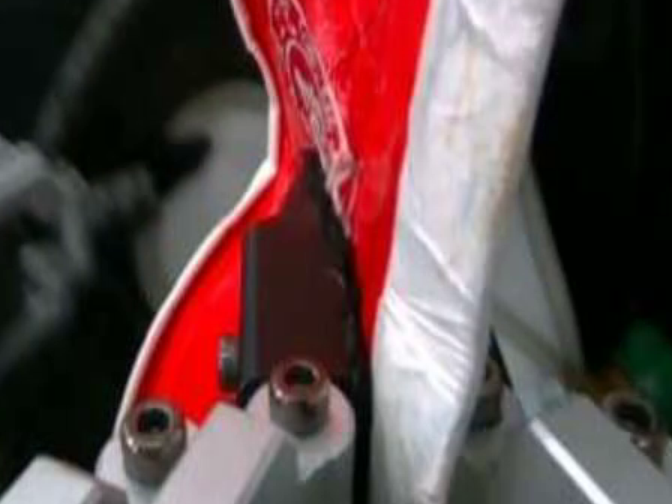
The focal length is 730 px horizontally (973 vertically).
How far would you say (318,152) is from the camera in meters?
0.129

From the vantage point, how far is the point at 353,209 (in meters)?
0.120

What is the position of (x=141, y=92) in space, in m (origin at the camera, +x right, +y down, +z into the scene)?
(-0.066, -0.041, 0.243)

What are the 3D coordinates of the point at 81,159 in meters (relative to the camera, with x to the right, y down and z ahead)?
(-0.086, -0.023, 0.240)

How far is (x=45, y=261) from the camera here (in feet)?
0.731

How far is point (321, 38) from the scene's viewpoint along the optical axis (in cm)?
12.4

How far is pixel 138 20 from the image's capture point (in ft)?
0.762

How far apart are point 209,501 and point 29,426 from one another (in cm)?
17.5

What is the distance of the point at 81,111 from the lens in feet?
0.769

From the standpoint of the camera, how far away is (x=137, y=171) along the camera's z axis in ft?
0.822

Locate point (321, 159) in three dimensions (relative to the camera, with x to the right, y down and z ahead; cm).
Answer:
(-0.3, -1.2, 12.8)

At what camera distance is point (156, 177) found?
0.256 m

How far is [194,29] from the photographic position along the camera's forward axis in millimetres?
242
